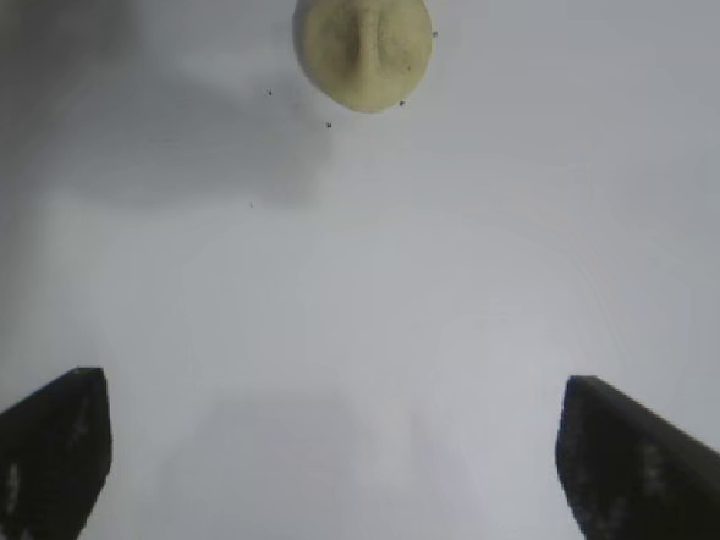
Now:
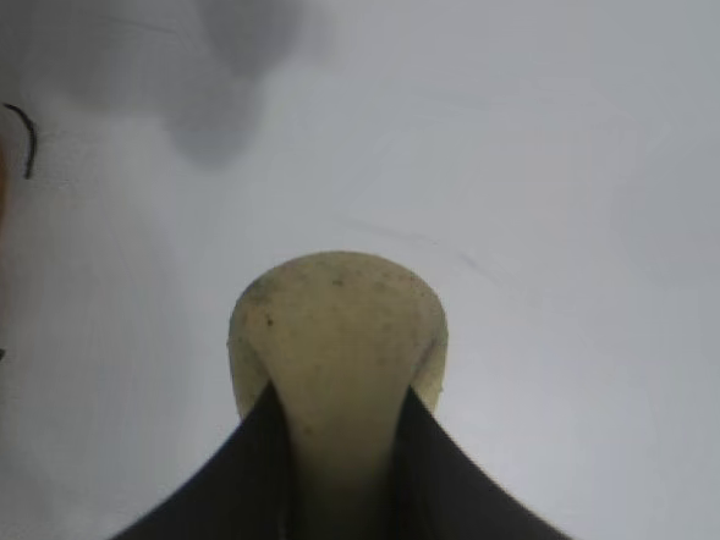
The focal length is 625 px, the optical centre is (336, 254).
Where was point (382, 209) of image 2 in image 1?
out of view
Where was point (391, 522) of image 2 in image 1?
on the gripper
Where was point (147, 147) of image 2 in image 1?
out of view
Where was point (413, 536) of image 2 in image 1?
on the gripper
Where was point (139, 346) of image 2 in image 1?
out of view
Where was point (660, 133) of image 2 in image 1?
out of view
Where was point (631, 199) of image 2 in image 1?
out of view
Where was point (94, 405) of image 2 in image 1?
out of view
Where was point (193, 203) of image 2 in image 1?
out of view
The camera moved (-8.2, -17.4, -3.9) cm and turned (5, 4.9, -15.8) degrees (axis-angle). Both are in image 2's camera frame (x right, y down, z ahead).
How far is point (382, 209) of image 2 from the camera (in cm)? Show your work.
Same point in image 1: out of view, so can't triangulate
Depth ≈ 32.7 cm
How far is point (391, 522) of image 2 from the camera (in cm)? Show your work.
Same point in image 1: it moves with the camera, so can't triangulate
Depth ≈ 9.3 cm
